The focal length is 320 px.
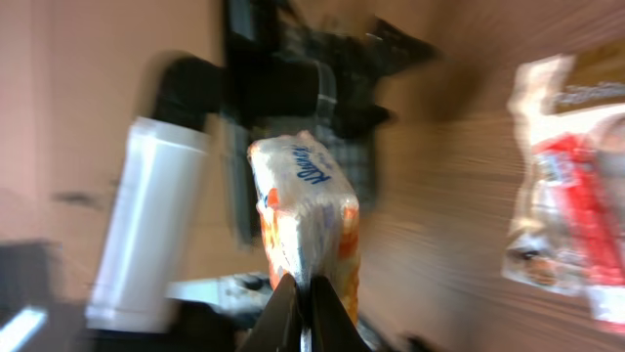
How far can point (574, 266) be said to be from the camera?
0.28 m

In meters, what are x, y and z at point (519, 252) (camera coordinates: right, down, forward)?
(0.240, 0.089, 0.359)

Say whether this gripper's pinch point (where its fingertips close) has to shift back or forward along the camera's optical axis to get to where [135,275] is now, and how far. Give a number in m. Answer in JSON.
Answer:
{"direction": "forward", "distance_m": 0.179}

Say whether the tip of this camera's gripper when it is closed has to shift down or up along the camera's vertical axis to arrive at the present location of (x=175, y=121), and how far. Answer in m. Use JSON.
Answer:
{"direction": "up", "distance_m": 0.080}

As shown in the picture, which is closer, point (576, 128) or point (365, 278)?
point (576, 128)

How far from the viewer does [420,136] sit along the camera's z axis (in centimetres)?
51.9

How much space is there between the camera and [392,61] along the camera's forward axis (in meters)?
0.32

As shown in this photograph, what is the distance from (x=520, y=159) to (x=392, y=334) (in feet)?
1.49

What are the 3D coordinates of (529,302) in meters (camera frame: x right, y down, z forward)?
(0.246, 0.143, 0.350)

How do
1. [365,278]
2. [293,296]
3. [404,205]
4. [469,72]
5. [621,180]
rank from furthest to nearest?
[365,278]
[404,205]
[469,72]
[621,180]
[293,296]

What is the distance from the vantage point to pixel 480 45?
39.2cm

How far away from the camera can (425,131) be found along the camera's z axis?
50.5 centimetres

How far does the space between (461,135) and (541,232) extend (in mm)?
166

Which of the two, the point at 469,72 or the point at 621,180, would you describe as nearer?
the point at 621,180

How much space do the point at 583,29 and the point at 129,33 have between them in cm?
94.9

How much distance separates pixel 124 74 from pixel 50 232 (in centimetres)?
45.2

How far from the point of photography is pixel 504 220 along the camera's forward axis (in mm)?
375

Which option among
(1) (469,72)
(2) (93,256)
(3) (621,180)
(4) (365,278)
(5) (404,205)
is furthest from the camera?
(2) (93,256)

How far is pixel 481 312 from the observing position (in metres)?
0.42

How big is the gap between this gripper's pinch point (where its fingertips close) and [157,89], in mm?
246

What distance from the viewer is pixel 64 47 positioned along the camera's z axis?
2.621 ft

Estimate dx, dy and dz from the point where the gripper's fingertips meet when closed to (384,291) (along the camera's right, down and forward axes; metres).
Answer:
(0.157, 0.212, 0.571)

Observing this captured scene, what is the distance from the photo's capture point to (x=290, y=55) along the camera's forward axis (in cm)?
31.6

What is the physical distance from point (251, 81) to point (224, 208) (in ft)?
2.06

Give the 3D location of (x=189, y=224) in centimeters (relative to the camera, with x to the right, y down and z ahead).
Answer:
(-11.3, 4.7, 29.7)

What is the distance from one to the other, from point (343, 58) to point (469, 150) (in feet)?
0.71
